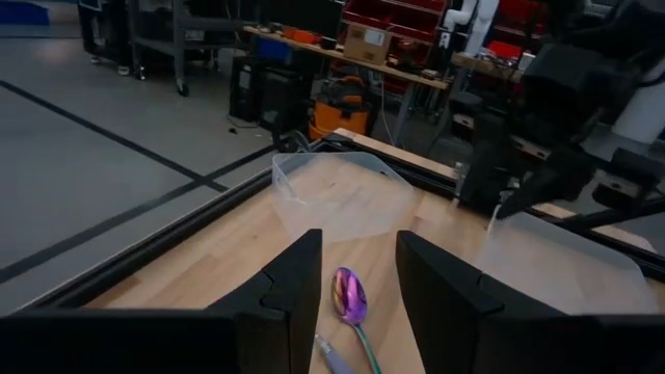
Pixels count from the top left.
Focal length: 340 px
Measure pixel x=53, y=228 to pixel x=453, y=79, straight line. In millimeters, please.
Around 2582 millimeters.
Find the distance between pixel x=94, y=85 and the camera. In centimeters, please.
Around 297.8 centimeters.
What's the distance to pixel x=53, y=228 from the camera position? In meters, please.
Around 1.487 meters.
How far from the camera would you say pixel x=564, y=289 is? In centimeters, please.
Around 50.4 centimeters.
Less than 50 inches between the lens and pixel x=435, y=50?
No.
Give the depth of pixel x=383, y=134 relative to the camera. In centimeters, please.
Around 314.6 centimeters.
